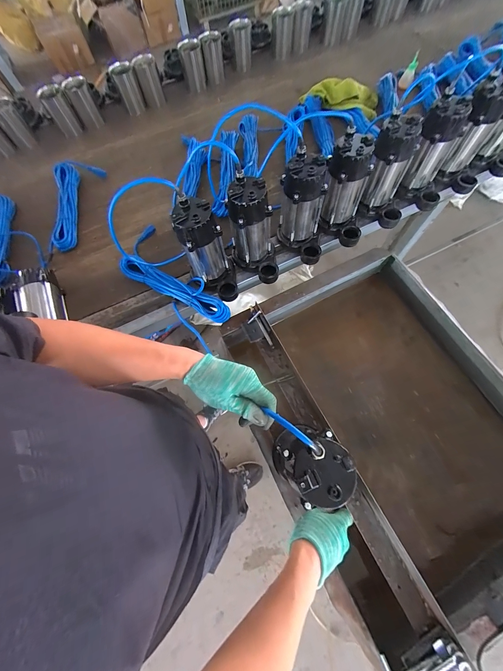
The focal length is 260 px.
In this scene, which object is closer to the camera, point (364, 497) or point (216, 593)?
point (364, 497)

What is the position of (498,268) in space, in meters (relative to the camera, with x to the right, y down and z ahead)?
(1.553, -0.431, 1.624)

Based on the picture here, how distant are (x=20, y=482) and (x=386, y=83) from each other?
1.470 meters

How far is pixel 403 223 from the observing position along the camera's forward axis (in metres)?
1.083

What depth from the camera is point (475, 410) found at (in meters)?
0.724

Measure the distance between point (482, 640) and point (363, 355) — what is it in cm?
58.1

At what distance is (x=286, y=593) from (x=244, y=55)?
1744 millimetres

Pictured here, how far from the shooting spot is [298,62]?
109.3cm

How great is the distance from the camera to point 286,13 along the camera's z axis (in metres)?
1.018

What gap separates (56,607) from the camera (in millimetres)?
161

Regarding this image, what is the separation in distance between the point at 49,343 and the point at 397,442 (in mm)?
849

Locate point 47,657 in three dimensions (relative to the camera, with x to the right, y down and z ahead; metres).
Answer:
(-0.111, 0.174, 0.146)

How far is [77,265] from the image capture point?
32.51 inches

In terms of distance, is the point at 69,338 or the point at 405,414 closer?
the point at 69,338

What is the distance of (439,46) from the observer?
1.144 m

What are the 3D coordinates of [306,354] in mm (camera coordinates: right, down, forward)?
(175, 57, 827)

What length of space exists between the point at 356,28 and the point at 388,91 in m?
0.540

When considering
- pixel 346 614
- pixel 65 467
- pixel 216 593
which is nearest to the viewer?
pixel 65 467

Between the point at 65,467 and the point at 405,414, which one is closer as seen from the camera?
the point at 65,467

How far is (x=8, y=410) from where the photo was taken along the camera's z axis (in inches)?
7.76

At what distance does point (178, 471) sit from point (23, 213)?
48.74 inches

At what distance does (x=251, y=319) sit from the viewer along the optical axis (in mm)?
667

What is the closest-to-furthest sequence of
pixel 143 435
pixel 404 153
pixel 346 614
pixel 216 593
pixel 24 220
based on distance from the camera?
pixel 143 435 → pixel 346 614 → pixel 404 153 → pixel 24 220 → pixel 216 593
